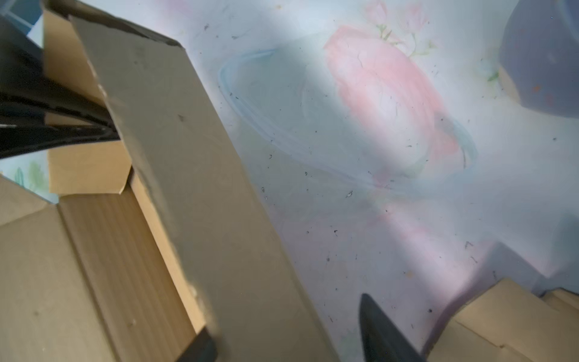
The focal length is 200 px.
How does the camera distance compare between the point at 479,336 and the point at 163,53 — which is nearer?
the point at 163,53

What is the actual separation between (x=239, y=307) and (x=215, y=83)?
0.798ft

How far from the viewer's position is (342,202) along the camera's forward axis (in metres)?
0.206

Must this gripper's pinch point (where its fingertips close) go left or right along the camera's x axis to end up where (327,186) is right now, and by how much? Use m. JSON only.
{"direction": "right", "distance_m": 0.035}

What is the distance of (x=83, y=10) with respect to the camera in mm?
89

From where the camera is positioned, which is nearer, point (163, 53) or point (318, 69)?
point (163, 53)

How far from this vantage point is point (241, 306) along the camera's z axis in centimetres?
7.8

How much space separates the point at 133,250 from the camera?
18.5cm

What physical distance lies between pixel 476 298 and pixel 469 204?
0.243ft

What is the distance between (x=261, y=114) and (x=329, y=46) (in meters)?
0.101

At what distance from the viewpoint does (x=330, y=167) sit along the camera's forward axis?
0.211m

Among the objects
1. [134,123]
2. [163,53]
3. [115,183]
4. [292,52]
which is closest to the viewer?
[134,123]

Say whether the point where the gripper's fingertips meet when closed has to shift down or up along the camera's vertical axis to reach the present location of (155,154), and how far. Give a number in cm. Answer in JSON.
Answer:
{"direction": "up", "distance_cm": 6.4}

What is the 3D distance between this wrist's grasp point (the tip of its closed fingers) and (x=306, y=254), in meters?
0.114

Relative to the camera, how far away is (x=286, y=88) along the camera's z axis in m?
0.227

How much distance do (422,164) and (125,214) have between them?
11.39 inches

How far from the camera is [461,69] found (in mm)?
196

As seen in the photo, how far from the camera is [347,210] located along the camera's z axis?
204 mm

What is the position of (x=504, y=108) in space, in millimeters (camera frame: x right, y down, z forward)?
(193, -70, 187)

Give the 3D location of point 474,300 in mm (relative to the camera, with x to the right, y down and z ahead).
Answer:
(143, 82, 162)

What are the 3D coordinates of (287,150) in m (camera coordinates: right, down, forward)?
(-0.007, -0.039, 0.220)

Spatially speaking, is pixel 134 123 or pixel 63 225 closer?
pixel 134 123

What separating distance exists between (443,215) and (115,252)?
29.3 cm

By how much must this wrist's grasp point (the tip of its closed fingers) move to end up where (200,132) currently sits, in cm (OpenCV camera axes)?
(-4.6, -7.7, 0.8)

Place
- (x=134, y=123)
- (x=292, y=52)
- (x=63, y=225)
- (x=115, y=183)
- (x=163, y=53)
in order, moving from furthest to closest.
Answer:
(x=292, y=52), (x=115, y=183), (x=63, y=225), (x=163, y=53), (x=134, y=123)

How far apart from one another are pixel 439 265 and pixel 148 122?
0.236m

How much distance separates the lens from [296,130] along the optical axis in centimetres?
22.1
